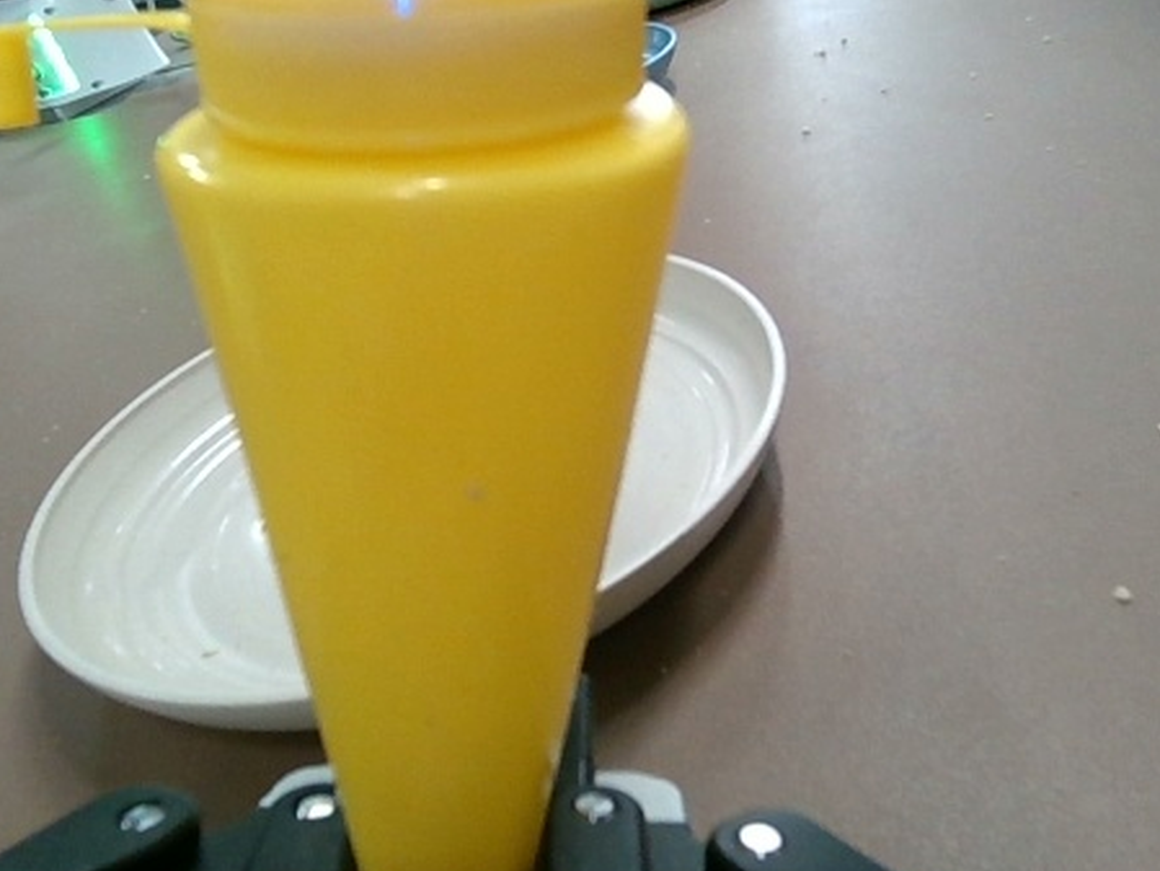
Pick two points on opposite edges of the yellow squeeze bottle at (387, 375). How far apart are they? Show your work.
Actual size: about 3.2 cm
Opposite edges: (238, 417), (654, 302)
Apparent size = sqrt((654 - 238)^2 + (417 - 302)^2) = 432 px
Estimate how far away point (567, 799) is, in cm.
11.8
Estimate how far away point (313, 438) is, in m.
0.071
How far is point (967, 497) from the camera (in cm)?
22.5
